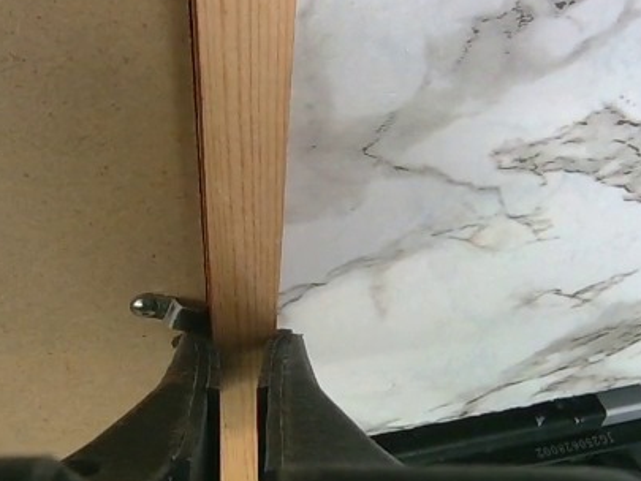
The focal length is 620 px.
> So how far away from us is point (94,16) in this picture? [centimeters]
10.0 centimeters
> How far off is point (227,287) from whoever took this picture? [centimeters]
12.5 centimeters
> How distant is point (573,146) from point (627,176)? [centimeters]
2.2 centimeters
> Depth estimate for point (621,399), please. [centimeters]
24.6 centimeters
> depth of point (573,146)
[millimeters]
149 millimeters
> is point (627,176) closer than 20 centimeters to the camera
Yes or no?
yes
